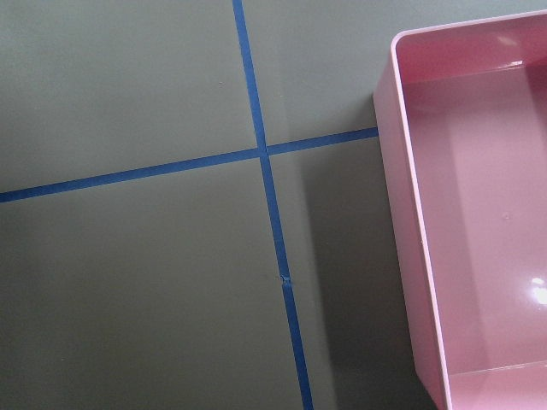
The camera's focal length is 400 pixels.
Q: Estimate the true distance between the surface at column 500, row 104 and the surface at column 163, row 260. (in inches) Number only.
A: 15.1
Q: Give me the depth of the surface at column 520, row 51. (in inches) Number only.
A: 15.0
Q: Does the surface at column 384, row 314 or the surface at column 406, row 42 sit farther from the camera?
A: surface at column 384, row 314
Q: Checking: how far is the surface at column 163, row 260 from my camera right now in inches? Number only.
A: 16.2
Q: Camera distance of the surface at column 455, row 58 in inches? Number only.
A: 14.6
Q: How far into the scene is the surface at column 500, row 104, counting from the camera in inches? Number only.
A: 16.1
Q: Tell me the distance from the viewpoint to the surface at column 521, row 157. (in inches) Number only.
A: 16.0
